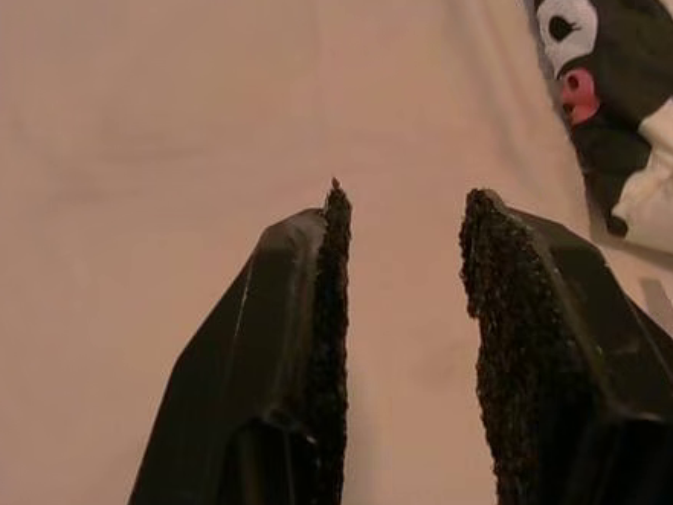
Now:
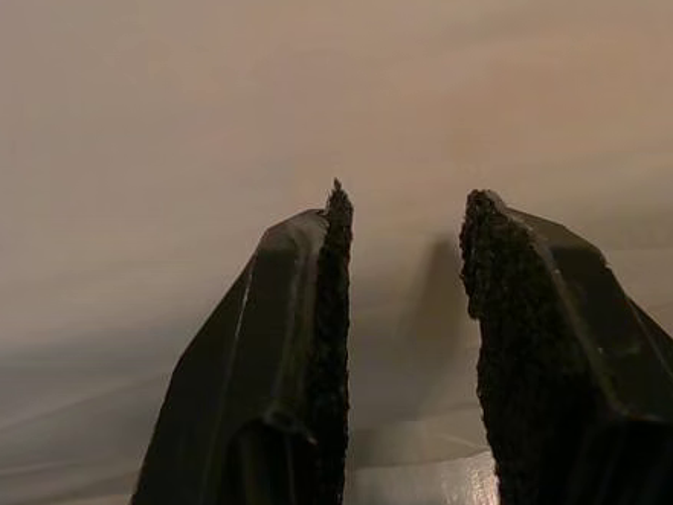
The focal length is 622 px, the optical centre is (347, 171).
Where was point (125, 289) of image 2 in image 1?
out of view
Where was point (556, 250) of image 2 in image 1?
on the gripper
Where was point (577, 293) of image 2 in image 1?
on the gripper
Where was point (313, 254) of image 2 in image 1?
on the gripper
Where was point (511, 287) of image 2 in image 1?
on the gripper
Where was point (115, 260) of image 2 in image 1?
out of view
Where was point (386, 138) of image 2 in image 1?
out of view
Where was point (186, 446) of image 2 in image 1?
on the gripper
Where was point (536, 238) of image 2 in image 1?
on the gripper
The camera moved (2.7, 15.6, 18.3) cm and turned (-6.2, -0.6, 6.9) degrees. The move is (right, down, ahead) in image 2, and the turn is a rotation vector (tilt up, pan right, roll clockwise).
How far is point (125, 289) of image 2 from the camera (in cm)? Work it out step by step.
Match in image 1: out of view, so can't triangulate
Depth ≈ 12.7 cm
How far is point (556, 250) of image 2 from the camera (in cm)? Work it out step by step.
Match in image 1: it moves with the camera, so can't triangulate
Depth ≈ 7.5 cm
